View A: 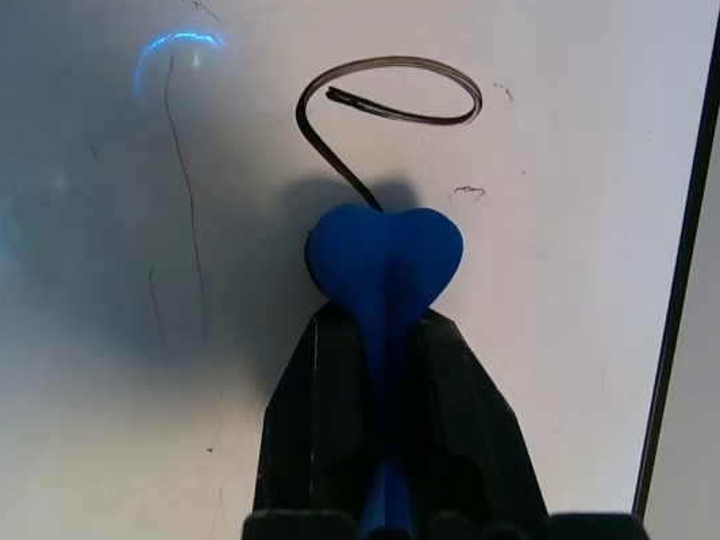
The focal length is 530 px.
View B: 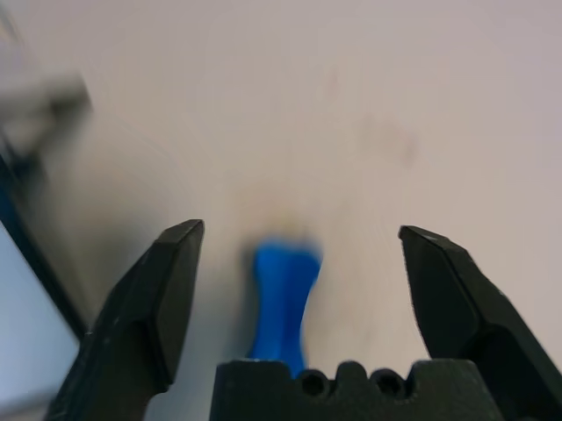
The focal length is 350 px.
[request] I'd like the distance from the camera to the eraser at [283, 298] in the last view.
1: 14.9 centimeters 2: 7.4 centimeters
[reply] 1
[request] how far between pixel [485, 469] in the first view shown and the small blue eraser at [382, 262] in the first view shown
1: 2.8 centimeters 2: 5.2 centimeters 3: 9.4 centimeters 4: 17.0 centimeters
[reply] 2
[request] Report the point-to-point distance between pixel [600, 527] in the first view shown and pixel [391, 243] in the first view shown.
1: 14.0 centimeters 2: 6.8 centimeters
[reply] 2
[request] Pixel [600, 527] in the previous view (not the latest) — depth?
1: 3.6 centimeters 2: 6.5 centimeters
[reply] 2
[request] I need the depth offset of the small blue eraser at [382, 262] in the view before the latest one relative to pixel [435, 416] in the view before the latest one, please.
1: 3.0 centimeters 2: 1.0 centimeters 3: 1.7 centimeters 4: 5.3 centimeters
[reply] 1
